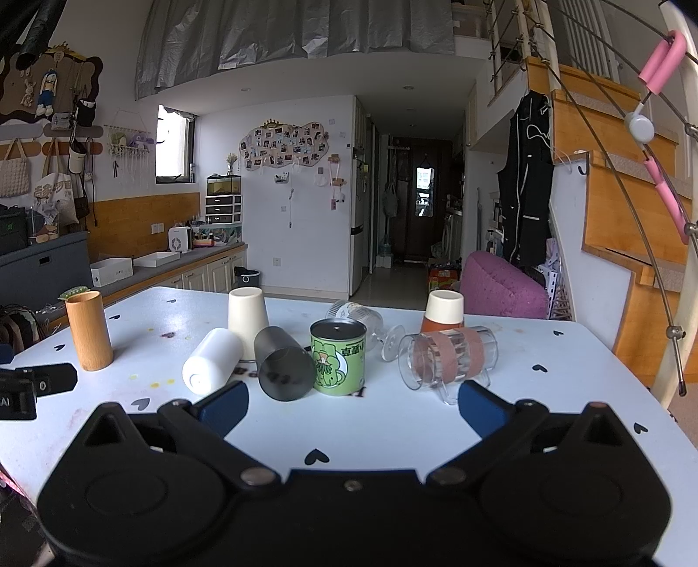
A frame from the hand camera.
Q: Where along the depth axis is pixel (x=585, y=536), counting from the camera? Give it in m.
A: I'd estimate 0.03 m.
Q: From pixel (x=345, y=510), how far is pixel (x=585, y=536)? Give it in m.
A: roughly 0.04 m
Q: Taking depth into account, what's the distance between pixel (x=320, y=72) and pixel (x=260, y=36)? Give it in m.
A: About 0.54 m apart.
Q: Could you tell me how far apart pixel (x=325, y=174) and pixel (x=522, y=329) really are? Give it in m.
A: Best guess: 2.52 m.
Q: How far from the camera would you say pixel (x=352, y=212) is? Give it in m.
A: That's 2.86 m.
